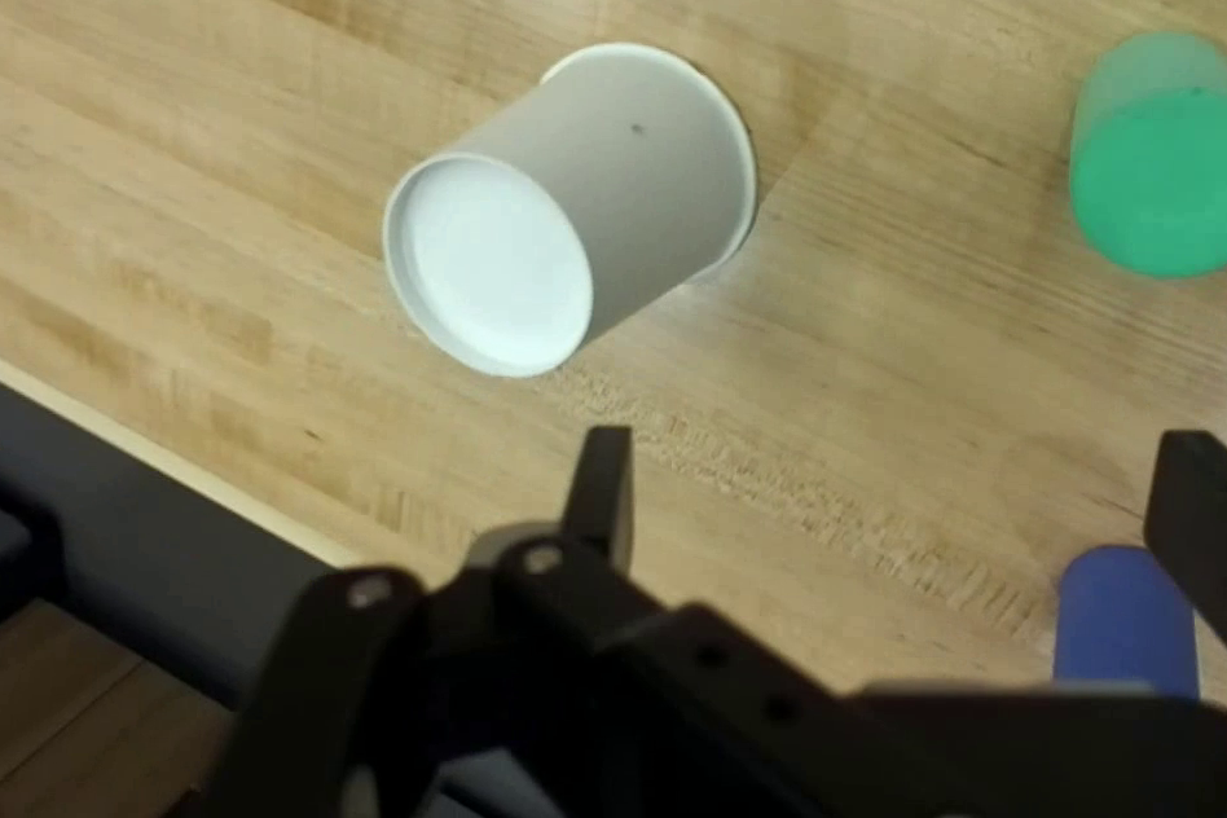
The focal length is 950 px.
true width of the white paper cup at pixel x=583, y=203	60 mm
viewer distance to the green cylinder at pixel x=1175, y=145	173 mm
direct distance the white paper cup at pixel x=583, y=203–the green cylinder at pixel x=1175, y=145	123 mm
